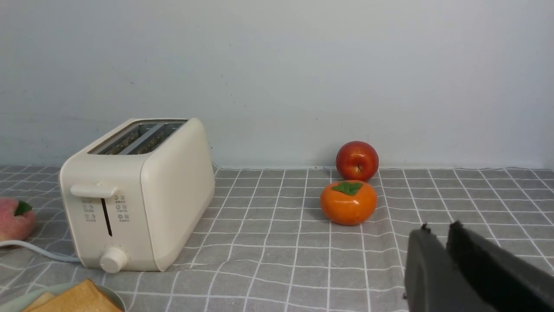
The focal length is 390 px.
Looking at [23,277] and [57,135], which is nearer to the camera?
[23,277]

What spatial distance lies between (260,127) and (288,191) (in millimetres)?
161

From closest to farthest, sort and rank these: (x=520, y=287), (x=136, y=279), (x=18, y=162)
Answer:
(x=520, y=287) → (x=136, y=279) → (x=18, y=162)

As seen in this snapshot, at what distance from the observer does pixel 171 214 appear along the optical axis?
513 millimetres

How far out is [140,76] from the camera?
2.644 feet

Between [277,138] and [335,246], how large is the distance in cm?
31.9

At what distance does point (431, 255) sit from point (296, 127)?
2.356ft

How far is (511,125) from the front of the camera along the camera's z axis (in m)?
0.75

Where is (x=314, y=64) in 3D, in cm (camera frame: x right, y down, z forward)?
(5.5, -18.7, 74.7)

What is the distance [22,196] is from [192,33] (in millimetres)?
464

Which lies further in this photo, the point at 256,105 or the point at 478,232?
the point at 256,105

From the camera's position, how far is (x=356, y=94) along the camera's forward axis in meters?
0.76

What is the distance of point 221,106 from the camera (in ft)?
2.65

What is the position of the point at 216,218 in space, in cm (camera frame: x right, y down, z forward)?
(-11.7, 9.3, 66.7)

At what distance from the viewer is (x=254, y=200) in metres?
0.72

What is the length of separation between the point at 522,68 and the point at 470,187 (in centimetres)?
23.7

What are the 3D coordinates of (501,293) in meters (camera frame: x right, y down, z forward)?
(0.043, 0.026, 0.079)

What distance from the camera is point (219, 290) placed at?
0.49 metres

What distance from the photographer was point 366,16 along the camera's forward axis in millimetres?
700

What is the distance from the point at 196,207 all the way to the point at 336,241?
0.716 ft

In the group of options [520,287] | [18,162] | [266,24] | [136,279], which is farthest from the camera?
[18,162]

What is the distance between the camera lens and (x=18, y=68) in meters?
0.84

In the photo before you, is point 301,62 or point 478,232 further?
point 301,62
